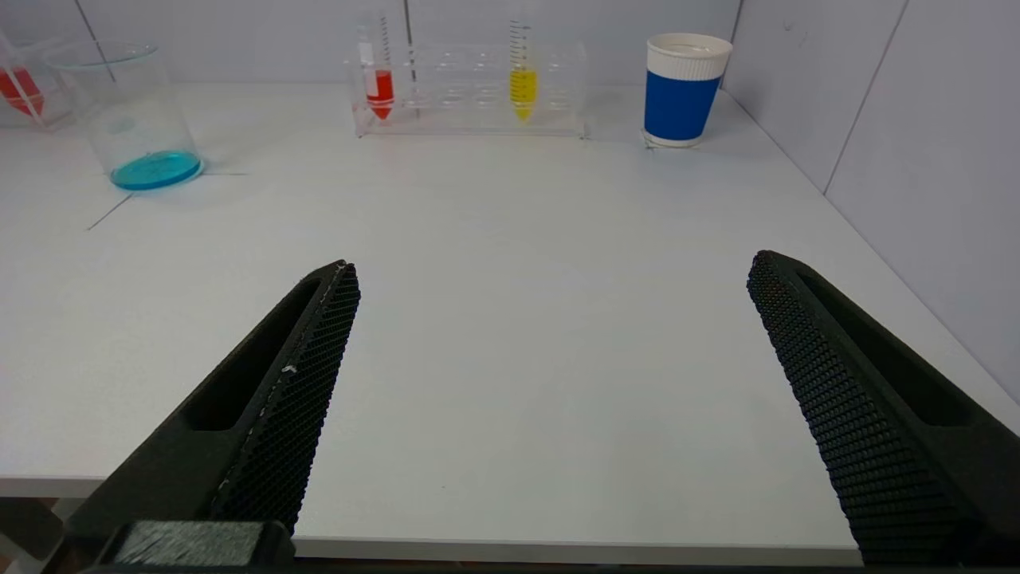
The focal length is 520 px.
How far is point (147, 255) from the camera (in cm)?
37.1
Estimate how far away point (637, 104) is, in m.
0.616
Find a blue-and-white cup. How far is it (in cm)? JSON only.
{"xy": [688, 57], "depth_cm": 45.5}
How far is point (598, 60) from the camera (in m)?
0.655
